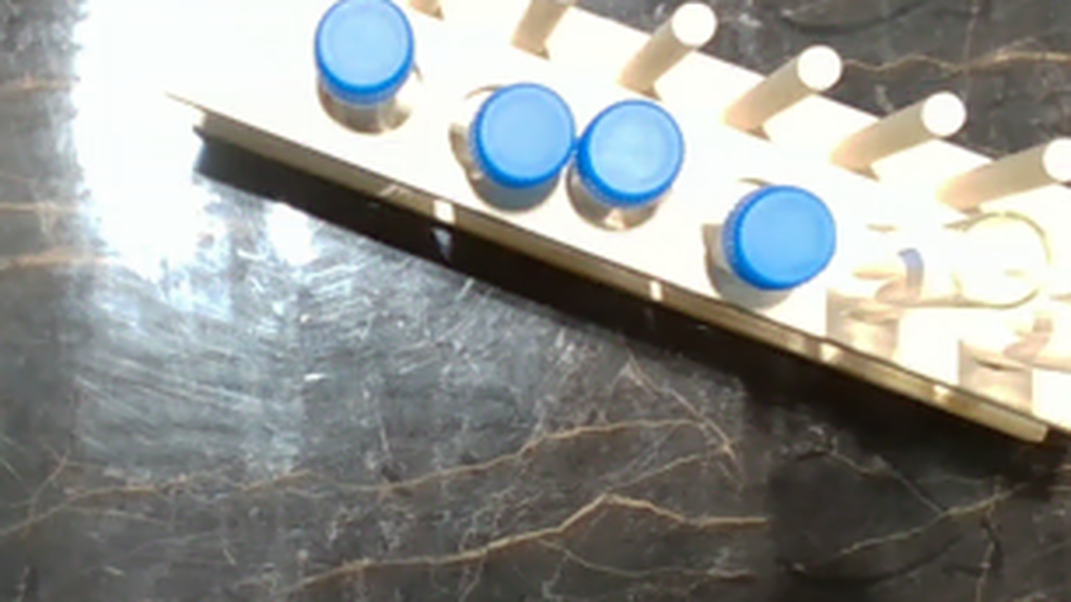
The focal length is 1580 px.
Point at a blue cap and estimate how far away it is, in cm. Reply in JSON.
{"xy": [775, 232], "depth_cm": 31.2}
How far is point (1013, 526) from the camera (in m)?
0.425
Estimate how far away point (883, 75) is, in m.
0.422
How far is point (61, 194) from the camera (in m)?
0.424
